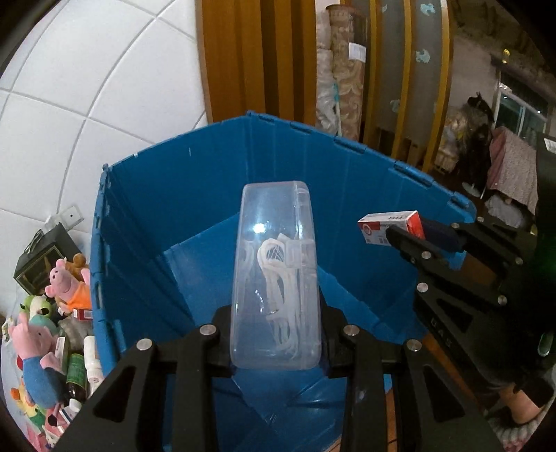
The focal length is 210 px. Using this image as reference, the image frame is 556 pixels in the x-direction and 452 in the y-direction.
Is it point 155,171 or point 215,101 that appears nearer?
point 155,171

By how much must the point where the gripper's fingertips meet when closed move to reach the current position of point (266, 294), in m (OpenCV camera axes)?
(-0.004, -0.011, -0.047)

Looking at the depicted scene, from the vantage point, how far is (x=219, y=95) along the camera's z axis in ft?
1.853

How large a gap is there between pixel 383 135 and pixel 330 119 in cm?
44.5

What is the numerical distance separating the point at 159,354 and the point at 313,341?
6.1 centimetres

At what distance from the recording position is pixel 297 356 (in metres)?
0.071

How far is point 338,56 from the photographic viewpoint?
26.40 inches

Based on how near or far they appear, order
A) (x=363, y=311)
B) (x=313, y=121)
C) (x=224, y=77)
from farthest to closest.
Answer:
(x=313, y=121)
(x=224, y=77)
(x=363, y=311)

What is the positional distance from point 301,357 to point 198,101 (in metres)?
0.815

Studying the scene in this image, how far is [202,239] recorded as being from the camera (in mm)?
532

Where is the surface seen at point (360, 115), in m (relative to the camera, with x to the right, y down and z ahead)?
(0.408, -0.589, 0.884)

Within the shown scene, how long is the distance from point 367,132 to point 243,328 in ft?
3.984

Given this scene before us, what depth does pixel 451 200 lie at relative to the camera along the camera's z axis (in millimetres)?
183

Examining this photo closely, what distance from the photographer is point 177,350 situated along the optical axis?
0.226 ft

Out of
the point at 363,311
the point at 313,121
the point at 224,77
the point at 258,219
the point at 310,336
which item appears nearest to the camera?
the point at 310,336

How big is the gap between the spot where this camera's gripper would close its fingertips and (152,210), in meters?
0.431

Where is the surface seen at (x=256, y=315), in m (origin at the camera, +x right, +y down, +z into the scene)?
(-0.008, 0.032, 0.080)

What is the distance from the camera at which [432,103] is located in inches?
26.97

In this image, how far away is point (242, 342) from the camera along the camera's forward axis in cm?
7.5

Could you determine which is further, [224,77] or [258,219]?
[224,77]

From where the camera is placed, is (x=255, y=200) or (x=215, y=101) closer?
(x=255, y=200)

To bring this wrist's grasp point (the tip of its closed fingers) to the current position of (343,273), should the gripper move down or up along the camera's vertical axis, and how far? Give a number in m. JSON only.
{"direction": "down", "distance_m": 0.042}

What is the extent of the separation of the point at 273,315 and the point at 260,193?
0.061 m

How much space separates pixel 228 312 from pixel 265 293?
0.073 ft

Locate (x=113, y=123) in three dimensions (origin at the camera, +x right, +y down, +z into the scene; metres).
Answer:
(-0.531, -0.360, 0.464)

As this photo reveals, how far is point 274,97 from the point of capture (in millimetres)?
652

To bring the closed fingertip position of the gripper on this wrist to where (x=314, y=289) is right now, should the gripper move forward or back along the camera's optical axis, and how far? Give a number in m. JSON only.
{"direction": "back", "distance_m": 0.047}
